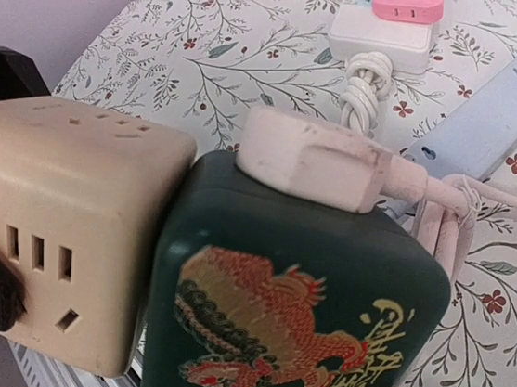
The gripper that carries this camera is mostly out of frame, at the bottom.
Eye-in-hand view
Query: left or right of the jaws: the beige cube adapter located at (74, 181)
Result: left
Query: Need the left-right offset of the dark green socket cube located at (293, 306) wrt the fingertips. Give it in metres.
Result: 0.003 to the right
Query: How big a vertical shift, in the gripper's frame, aims the gripper at the beige cube adapter located at (74, 181), in metres?
Result: 0.073 up
